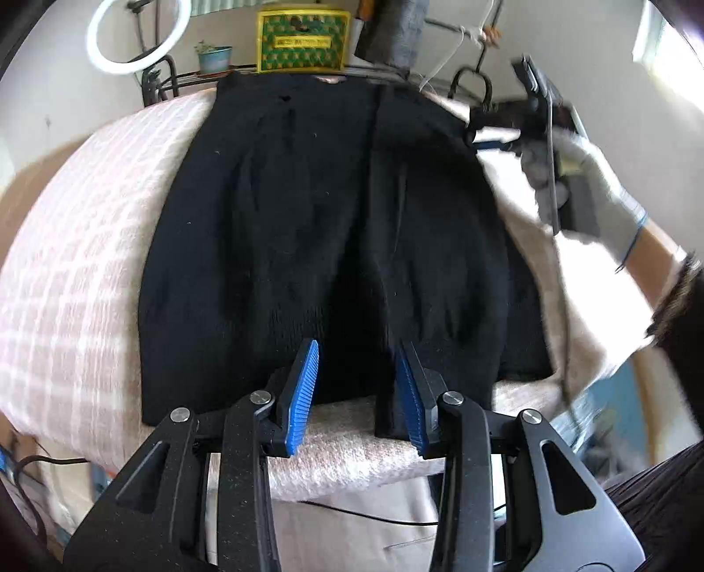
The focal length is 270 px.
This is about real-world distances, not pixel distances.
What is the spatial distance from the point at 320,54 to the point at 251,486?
1118mm

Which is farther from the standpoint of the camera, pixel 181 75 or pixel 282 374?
pixel 181 75

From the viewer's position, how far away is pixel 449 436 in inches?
2.54

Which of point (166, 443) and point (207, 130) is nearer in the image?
point (166, 443)

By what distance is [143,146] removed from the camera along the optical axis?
0.882 feet

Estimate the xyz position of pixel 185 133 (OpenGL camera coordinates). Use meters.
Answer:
(-0.230, 0.205, -0.291)

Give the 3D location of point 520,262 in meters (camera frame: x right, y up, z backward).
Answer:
(0.161, 0.017, -0.224)

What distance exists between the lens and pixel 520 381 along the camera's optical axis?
167 millimetres

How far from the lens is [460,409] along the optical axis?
0.229 ft

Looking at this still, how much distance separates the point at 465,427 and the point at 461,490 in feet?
0.073

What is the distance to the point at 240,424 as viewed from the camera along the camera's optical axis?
6.4 centimetres

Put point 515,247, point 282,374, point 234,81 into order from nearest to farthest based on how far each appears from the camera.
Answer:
point 282,374 → point 515,247 → point 234,81

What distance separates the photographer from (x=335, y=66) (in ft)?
2.610

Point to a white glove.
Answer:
(593,188)

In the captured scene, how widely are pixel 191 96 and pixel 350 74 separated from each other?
735mm

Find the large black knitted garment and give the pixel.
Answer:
[325, 229]

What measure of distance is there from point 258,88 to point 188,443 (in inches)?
18.14

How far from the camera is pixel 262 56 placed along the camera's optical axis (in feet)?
2.327

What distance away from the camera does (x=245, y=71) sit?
31.65 inches
